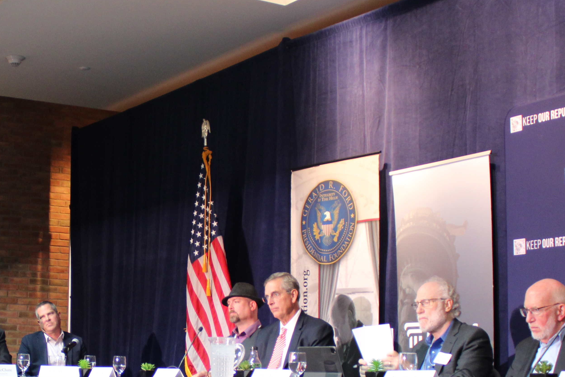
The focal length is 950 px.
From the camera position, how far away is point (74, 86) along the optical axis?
9039 millimetres

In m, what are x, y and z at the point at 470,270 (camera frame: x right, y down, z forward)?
(1.08, 0.48, 5.73)

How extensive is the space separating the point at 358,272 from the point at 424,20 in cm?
166

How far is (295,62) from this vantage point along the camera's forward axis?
23.9ft

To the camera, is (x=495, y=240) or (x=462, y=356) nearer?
(x=462, y=356)

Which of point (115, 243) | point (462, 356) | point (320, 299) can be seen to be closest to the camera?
point (462, 356)

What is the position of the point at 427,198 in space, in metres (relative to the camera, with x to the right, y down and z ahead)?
(0.88, 0.07, 6.07)

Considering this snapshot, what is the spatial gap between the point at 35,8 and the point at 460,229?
136 inches

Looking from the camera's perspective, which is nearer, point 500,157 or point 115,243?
point 500,157

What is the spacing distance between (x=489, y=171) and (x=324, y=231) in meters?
1.41

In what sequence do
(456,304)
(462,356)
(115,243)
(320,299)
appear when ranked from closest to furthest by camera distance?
(462,356), (456,304), (320,299), (115,243)

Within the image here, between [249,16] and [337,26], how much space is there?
74 centimetres

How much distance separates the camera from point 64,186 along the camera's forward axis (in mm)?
10020

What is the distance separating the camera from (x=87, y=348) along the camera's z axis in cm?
921

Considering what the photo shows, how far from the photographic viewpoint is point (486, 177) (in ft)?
18.9

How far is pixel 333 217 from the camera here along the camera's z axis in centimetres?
671

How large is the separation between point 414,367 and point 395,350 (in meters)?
0.21

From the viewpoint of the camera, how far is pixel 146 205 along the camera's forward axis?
8.67 m

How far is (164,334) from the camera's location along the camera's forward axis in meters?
8.17

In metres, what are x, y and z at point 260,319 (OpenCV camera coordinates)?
(-0.17, 1.02, 7.41)

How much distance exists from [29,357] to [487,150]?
3160 millimetres

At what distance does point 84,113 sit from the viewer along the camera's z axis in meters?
10.2

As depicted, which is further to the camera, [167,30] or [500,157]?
[167,30]
